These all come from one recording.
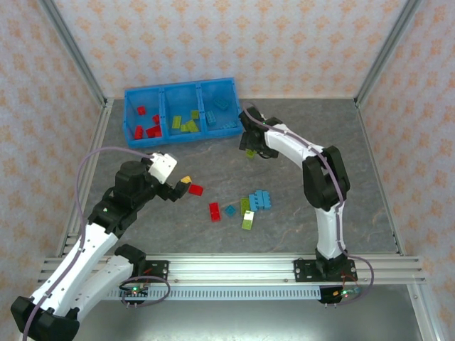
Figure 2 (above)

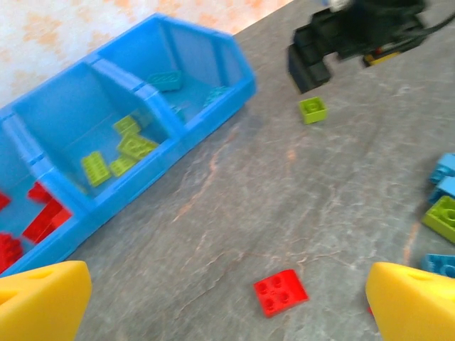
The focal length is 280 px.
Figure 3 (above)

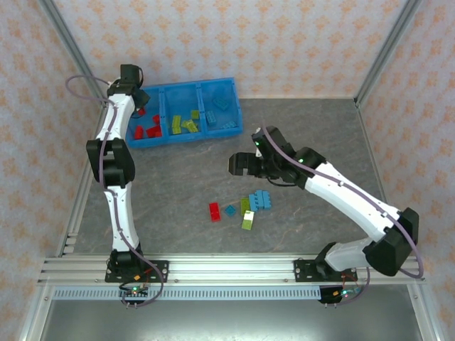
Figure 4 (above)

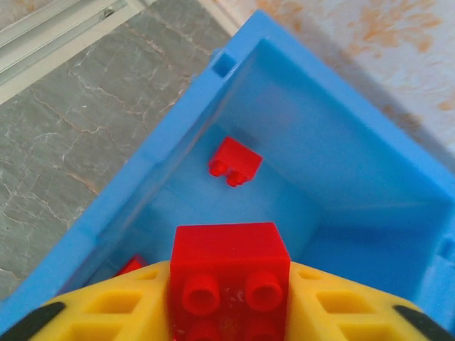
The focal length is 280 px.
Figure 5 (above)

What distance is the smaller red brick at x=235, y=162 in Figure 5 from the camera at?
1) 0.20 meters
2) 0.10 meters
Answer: 1
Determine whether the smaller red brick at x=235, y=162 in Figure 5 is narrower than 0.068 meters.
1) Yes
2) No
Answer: 1
